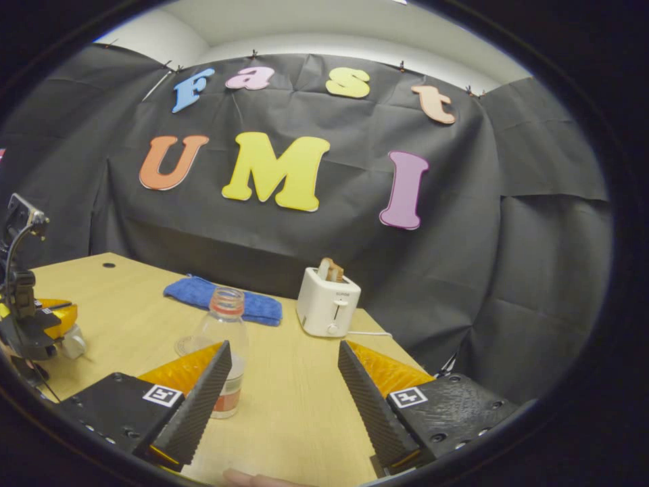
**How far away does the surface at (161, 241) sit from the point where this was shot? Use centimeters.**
Approx. 69.3 centimeters.

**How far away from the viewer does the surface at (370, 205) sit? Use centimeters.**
Approx. 71.6 centimeters.

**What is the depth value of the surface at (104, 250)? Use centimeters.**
Approx. 65.1 centimeters.

